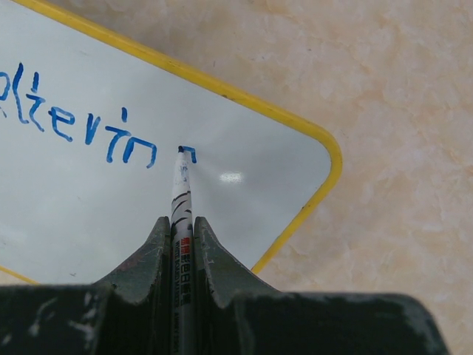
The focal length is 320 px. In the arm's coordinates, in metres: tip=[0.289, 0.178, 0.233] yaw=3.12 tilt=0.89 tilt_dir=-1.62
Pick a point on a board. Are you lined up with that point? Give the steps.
Board: at (41, 114)
Spot straight below the gripper: (183, 201)
Offset right in the image ≈ -0.093 m
Offset up in the image ≈ 0.063 m
Image right, in the arm's axes = (cos(yaw), sin(yaw)) = (cos(3.12), sin(3.12)) = (-1.000, 0.022)
Image up, in the arm's axes = (-sin(yaw), cos(yaw)) = (-0.022, -1.000)
Move = offset right × image right + offset up × image up = -0.093 × (-1.000, 0.022) + 0.063 × (-0.022, -1.000) = (0.092, -0.065) m
Goal = tip + move = (0.289, 0.178) + (0.092, -0.065) = (0.381, 0.113) m
Distance to move = √(0.092² + (-0.065)²) = 0.113 m
Lined up (within 0.02 m)? 0.113 ≥ 0.02, so no
